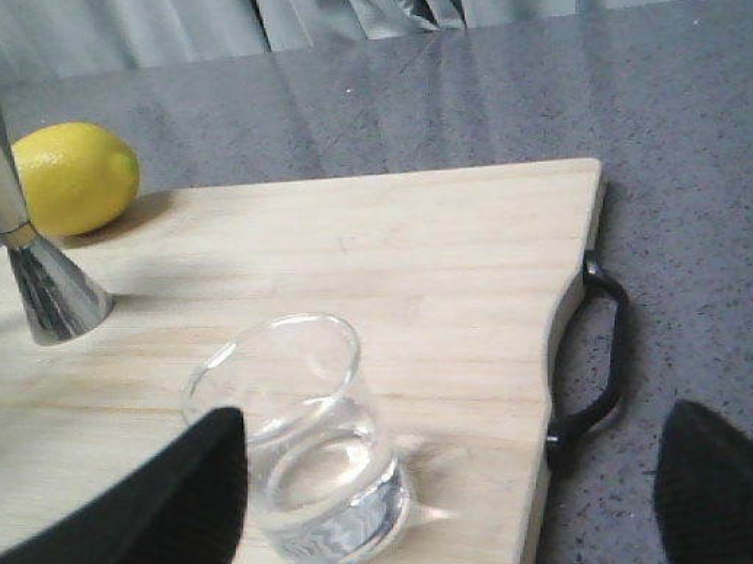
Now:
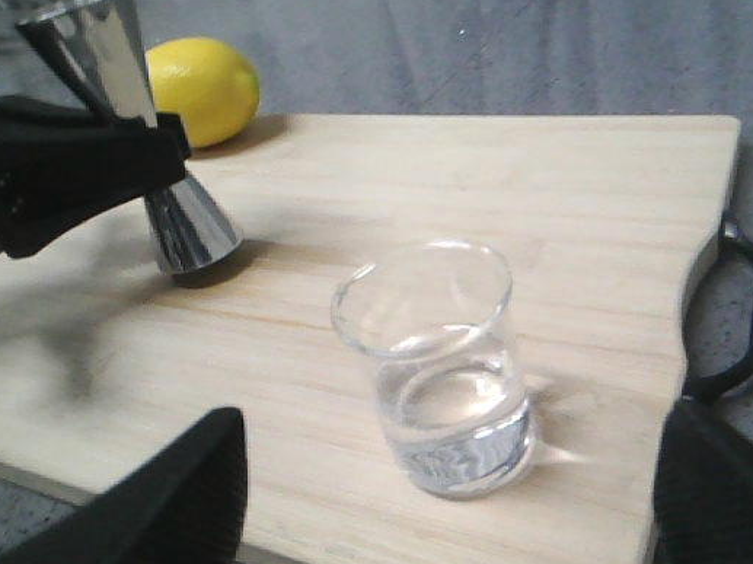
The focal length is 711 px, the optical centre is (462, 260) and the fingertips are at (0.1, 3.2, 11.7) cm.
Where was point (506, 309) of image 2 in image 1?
[357, 375]
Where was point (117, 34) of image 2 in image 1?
out of view
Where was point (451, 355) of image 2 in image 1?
[316, 428]
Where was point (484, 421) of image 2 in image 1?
[352, 491]
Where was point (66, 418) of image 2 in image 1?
out of view
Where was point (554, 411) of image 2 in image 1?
[428, 470]
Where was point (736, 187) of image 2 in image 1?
[601, 224]
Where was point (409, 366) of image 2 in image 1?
[278, 446]
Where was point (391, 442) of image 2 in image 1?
[265, 526]
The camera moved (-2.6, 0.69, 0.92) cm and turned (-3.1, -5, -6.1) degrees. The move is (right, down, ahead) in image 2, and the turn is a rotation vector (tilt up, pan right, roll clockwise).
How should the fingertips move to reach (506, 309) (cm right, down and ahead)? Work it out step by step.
Match in image 1: (357, 375)
Lens distortion: small
Without the rotation = (357, 375) rotated by (3.1, 5, 6.1) degrees = (411, 327)
Shift in x = 411 - 506 = -95 px
Pixels from centre = 411 - 462 = -51 px
Depth = (focal length * move right - pixels from centre * move ahead) / shift = (711 * (-2.6) - (-51) * 0.92) / (-95) = (-1848.6 - (-46.92)) / (-95) = -1801.68 / (-95) = 19.0 cm
Right of the camera = (x - centre x) * depth / focal length = (506 - 462) * 19.0 / 711 = 1.2 cm
Down from the camera = (y - centre y) * depth / focal length = (309 - 260) * 19.0 / 711 = 1.3 cm
From the fingertips = (right, down, depth) - fingertips = (1.2, 1.3, 19.0) - (0.1, 3.2, 11.7) = (1.1, -1.9, 7.3) cm
Would the fingertips close on that exact spot? no
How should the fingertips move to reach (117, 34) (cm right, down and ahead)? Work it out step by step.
Match in image 1: out of view, so can't triangulate
Depth ~ 27.4 cm
Right of the camera = (x - centre x) * depth / focal length = (117 - 462) * 27.4 / 711 = -13.3 cm
Down from the camera = (y - centre y) * depth / focal length = (34 - 260) * 27.4 / 711 = -8.7 cm
From the fingertips = (right, down, depth) - fingertips = (-13.3, -8.7, 27.4) - (0.1, 3.2, 11.7) = (-13.4, -11.9, 15.7) cm
Would the fingertips close on that exact spot? no
